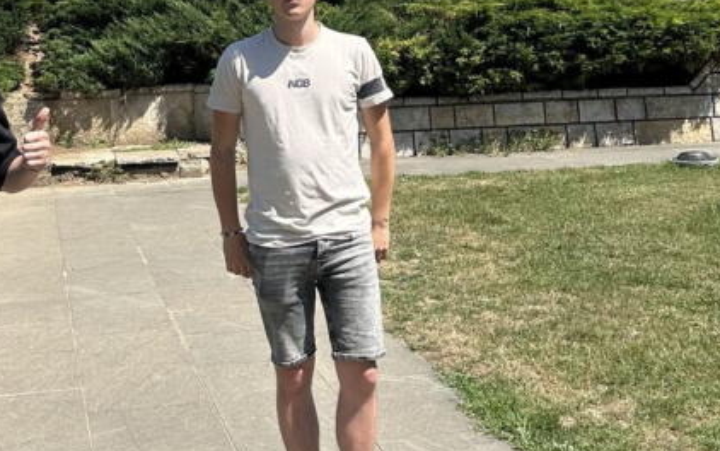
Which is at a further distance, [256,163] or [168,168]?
[168,168]

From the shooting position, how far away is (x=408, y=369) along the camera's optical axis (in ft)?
17.8

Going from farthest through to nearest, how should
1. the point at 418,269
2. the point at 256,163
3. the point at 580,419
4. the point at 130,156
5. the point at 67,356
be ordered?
the point at 130,156 → the point at 418,269 → the point at 67,356 → the point at 580,419 → the point at 256,163

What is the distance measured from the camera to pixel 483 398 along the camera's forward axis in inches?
192

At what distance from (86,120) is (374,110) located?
9.78m

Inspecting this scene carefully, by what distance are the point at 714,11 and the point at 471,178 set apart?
13.2 feet

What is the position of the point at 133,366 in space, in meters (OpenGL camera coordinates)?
(-1.05, -0.65, -5.57)

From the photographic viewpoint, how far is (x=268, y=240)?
3.45m

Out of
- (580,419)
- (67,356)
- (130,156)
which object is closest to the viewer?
(580,419)

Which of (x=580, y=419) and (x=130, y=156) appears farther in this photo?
(x=130, y=156)

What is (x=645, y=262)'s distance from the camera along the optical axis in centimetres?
732

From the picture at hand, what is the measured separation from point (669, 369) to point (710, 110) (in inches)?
350

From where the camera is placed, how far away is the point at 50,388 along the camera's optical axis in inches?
206

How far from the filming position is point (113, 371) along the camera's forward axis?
18.0 feet

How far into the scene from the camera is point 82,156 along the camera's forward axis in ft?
38.1

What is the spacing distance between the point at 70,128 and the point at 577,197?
18.9ft

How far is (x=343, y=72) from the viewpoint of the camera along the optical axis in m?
3.44

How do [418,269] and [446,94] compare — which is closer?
[418,269]

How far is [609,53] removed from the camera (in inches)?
502

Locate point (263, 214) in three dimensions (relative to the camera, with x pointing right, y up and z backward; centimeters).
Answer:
(-28, 3, -345)

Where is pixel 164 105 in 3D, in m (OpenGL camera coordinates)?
(-2.09, 1.29, -12.82)

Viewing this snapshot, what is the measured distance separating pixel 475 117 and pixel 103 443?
887cm

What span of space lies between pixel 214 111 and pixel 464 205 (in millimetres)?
6019
